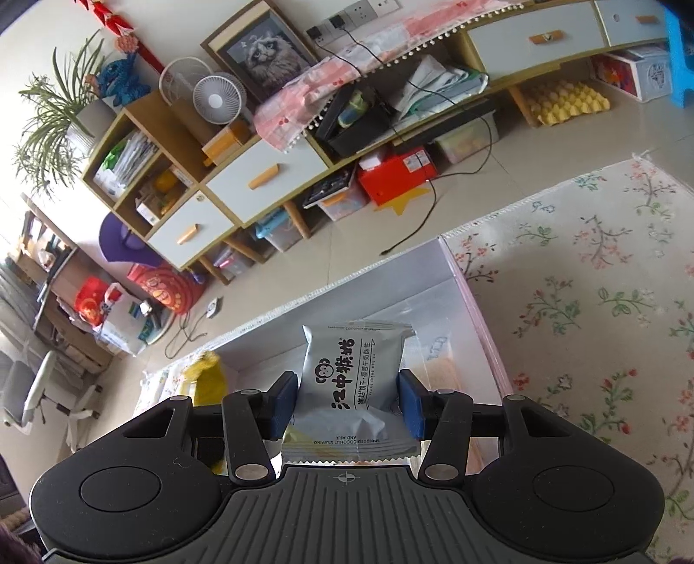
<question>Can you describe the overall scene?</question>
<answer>A black two-fingered gripper holds a small packet over an open, light-coloured box on a cloth-covered surface. Behind it is a lived-in room with a low wooden cabinet with pale doors and drawers, a white fan, a framed picture and a potted plant. Storage boxes and other household items sit on the tiled floor.</answer>
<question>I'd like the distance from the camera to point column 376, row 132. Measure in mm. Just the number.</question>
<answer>824</answer>
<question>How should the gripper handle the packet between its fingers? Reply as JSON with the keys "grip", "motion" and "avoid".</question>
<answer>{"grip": "light but steady pressure on both sides", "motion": "lift and lower it slowly", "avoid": "squeezing hard enough to crush the contents or burst the wrapper"}</answer>
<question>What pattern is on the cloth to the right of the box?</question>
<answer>Red flowers and green leafy sprigs</answer>
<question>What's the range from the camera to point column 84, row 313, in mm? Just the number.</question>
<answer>1331</answer>
